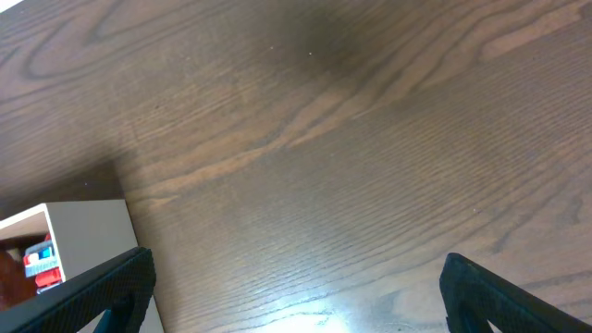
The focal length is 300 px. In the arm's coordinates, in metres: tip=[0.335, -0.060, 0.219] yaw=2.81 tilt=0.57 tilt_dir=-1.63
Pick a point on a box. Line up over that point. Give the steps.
Box: at (83, 230)
Where the gripper would land: (330, 224)
Gap right in the image ≈ -0.233 m
Gap up in the image ≈ -0.006 m
Image right, in the arm's axes = (cos(yaw), sin(yaw)) = (cos(2.81), sin(2.81)) = (-0.946, 0.326)
Image up, in the arm's axes = (-sin(yaw), cos(yaw)) = (-0.326, -0.946)
Move = gap right * image right + gap up * image up = -0.233 * (-0.946, 0.326) + (-0.006) * (-0.326, -0.946) = (0.222, -0.070) m
Target = tip + move = (0.335, -0.060) + (0.222, -0.070) = (0.557, -0.130) m
Distance to move = sqrt(0.222^2 + (-0.070)^2) = 0.233 m
Lined up already (within 0.02 m)? 0.233 >= 0.02, so no
